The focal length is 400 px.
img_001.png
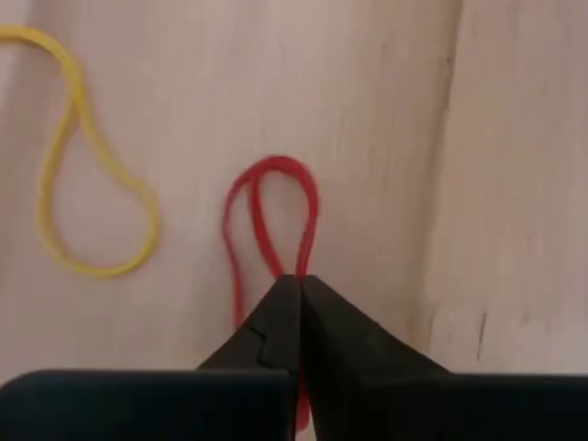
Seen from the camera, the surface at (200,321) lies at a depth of 11.5 cm.
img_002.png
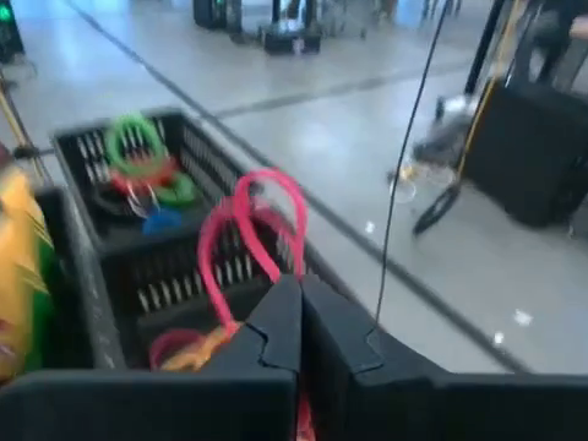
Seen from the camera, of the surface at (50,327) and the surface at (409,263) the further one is the surface at (409,263).
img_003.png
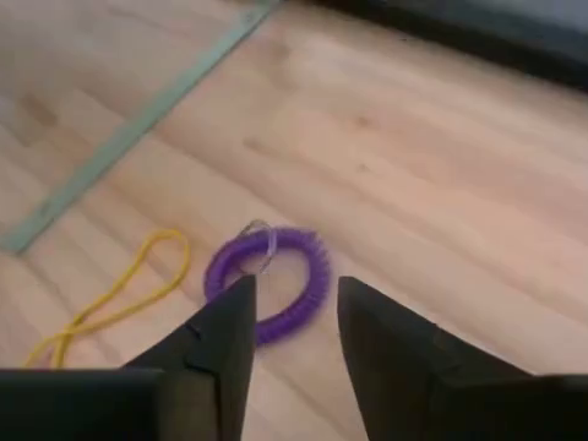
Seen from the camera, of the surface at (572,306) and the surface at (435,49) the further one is the surface at (435,49).
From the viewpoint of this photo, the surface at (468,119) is 19.9 cm away.
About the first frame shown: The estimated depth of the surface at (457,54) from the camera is 13.5 cm.
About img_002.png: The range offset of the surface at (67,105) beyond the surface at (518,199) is 75.9 cm.
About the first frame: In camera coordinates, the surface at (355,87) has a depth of 12.9 cm.
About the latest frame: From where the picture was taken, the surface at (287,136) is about 20.7 cm away.
